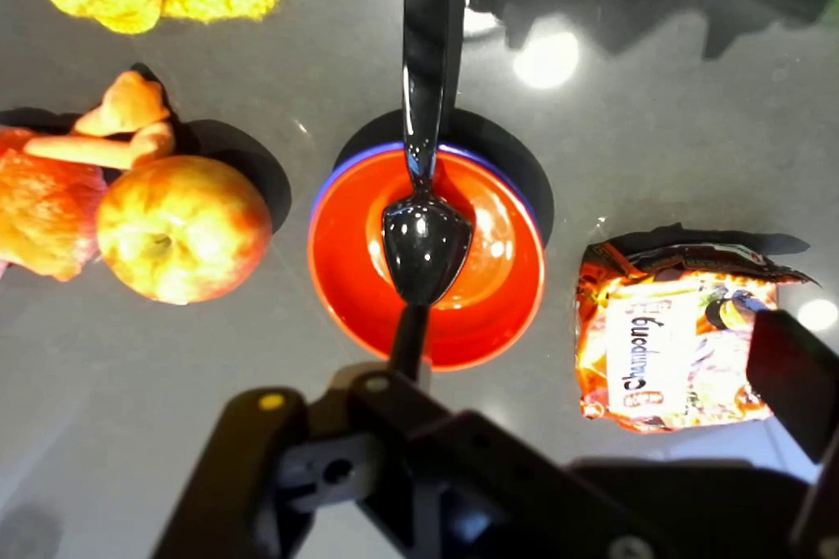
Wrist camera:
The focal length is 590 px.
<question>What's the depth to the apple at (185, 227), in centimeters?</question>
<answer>Looks like 31.4 cm.</answer>
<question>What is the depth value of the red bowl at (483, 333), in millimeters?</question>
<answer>That's 369 mm.</answer>
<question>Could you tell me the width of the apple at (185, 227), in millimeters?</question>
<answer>Approximately 88 mm.</answer>
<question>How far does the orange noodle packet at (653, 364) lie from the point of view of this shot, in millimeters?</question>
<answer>398 mm, roughly.</answer>
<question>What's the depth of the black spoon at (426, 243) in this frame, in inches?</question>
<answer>That's 13.8 in.</answer>
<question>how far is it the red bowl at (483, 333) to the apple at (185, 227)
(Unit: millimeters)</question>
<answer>About 178 mm, straight-line.</answer>
